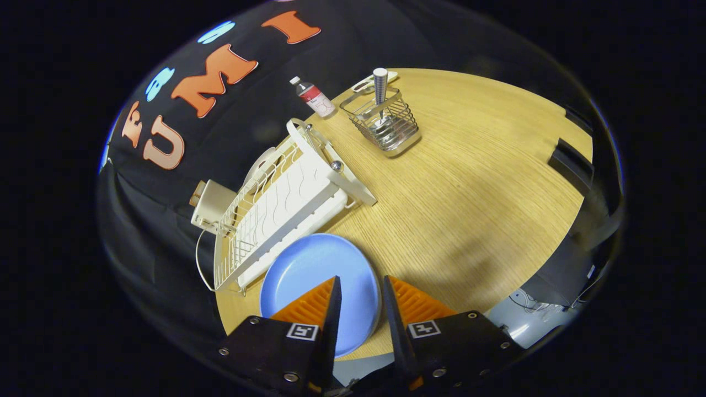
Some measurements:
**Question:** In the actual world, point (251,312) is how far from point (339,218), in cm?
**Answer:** ~32.4 centimetres.

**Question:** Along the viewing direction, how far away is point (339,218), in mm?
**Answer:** ~266 millimetres.

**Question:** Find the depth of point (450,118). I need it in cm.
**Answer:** ~24.7 centimetres.

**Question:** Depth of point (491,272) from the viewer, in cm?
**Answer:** ~12.1 centimetres.

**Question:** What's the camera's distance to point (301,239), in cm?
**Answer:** ~24.0 centimetres.

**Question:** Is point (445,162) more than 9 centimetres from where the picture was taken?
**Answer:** Yes.

